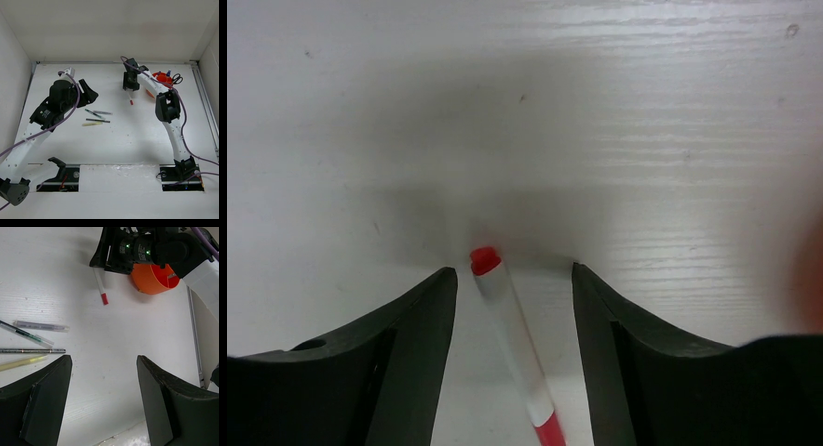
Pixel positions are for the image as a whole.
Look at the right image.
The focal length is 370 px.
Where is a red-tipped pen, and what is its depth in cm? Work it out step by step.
Location: (507, 325)
Edge pixels: (503, 353), (532, 342)
Apparent size = sqrt((532 - 503)^2 + (353 - 342)^2) = 31 px
True size: about 1.5 cm
Distance from the camera = focal length * true size / apparent size = 370 * 1.5 / 31 = 17.9 cm
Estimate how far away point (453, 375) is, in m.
0.177
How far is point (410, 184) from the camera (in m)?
0.140
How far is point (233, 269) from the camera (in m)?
0.162
